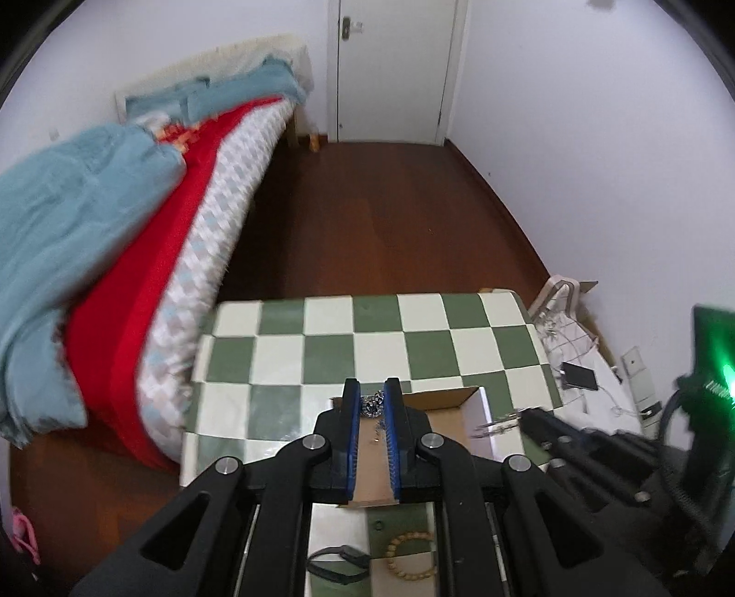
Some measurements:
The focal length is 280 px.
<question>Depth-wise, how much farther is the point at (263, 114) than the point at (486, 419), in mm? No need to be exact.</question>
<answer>794 mm</answer>
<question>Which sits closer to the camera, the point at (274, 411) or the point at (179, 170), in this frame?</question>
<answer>The point at (274, 411)</answer>
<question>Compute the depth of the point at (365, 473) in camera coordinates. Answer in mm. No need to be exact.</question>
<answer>291 mm</answer>
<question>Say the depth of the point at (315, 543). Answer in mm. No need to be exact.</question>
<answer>231 mm</answer>
